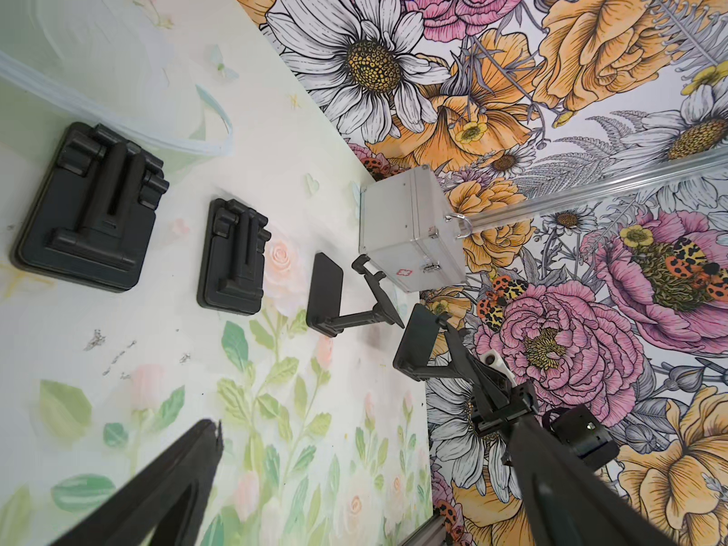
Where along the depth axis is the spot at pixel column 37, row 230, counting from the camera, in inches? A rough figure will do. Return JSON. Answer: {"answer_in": 8}
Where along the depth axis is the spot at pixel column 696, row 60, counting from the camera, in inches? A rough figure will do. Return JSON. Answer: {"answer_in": 20}
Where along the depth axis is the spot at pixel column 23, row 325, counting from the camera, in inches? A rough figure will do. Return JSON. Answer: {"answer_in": 8}
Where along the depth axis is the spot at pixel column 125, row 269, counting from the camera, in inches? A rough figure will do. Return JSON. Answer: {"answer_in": 9}
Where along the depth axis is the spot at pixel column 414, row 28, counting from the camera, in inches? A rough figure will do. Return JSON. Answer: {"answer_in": 19}
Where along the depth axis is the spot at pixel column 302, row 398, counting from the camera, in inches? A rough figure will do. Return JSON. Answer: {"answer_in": 16}
